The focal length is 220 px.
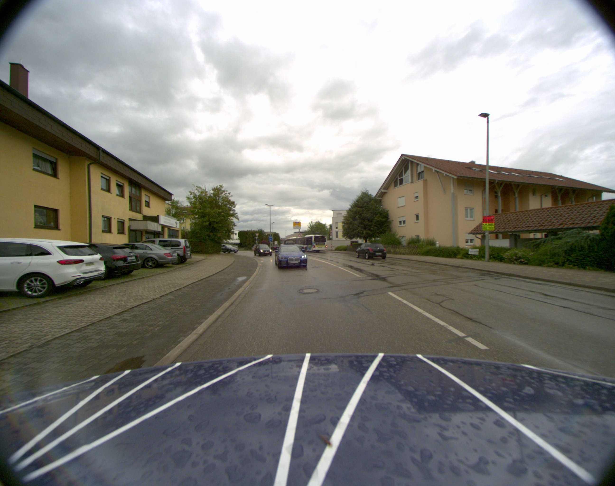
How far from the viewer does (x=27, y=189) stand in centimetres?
1018

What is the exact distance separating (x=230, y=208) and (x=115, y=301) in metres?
29.9

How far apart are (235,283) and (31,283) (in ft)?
18.2

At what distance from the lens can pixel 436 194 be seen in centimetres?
2559

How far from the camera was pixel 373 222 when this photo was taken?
3100 centimetres

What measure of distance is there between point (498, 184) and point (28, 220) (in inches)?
1529

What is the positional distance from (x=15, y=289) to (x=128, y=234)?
13203mm

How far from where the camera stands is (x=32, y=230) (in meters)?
10.4

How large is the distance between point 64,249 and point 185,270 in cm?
701

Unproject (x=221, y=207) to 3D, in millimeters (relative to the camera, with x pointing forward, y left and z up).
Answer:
(32062, 12897, 5676)

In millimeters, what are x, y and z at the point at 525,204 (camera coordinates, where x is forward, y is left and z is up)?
(27165, -27320, 5184)

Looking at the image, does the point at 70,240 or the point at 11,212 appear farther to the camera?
the point at 70,240

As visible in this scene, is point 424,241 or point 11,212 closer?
point 11,212

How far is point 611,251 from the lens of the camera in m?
8.89

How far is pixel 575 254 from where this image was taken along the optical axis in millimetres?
9752

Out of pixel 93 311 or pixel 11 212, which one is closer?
pixel 93 311

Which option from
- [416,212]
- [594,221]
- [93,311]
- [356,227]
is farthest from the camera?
[356,227]

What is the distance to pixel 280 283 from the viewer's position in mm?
9060

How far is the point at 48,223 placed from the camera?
1218 cm

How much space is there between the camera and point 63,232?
39.8ft

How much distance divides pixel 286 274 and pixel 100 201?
13.3 metres

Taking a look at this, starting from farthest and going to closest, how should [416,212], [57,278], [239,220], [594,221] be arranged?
[239,220], [416,212], [594,221], [57,278]

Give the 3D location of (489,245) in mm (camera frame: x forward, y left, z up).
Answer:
(15052, -12596, -39)
